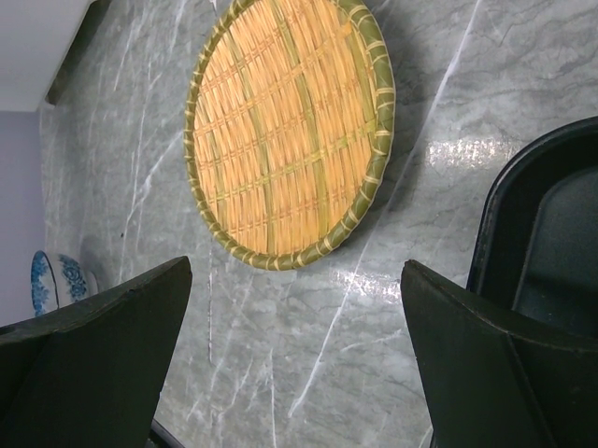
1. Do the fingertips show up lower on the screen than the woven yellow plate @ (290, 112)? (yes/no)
Yes.
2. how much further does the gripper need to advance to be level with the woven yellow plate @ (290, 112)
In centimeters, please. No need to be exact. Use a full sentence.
The along-axis distance from the fingertips to the woven yellow plate works out to 12 cm.
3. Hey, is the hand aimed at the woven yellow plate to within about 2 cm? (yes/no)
Yes
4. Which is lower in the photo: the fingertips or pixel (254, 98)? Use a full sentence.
The fingertips are lower in the photo.
